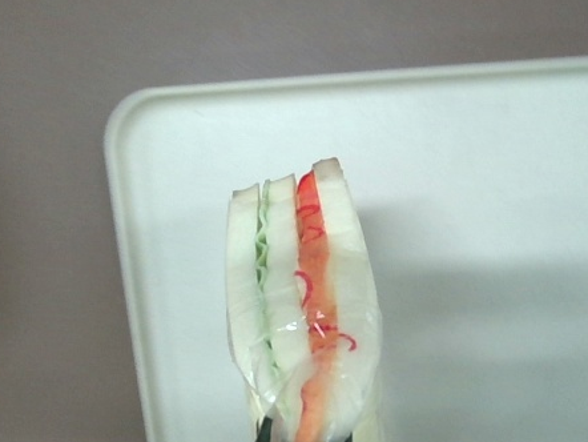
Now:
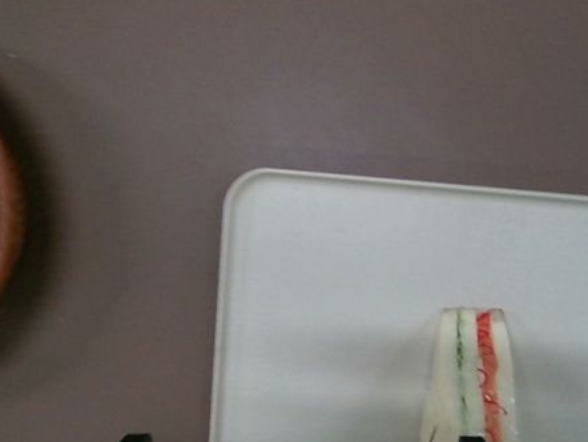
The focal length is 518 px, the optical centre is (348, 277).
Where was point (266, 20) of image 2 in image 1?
out of view
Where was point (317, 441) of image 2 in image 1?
hidden
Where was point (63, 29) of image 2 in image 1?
out of view
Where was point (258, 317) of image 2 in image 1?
[181, 288]
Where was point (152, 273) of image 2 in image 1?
[39, 252]
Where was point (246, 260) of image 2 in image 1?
[152, 217]
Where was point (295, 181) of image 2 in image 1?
[195, 102]
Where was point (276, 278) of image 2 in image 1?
[194, 235]
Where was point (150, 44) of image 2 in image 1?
out of view
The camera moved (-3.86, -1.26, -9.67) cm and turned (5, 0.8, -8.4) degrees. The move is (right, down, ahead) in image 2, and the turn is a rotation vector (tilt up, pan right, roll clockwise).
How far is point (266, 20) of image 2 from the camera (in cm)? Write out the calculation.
Same point in image 1: out of view, so can't triangulate
Depth by eye ~ 39.6 cm
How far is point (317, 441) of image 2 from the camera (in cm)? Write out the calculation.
Same point in image 1: hidden, so can't triangulate
Depth by eye ~ 42.3 cm
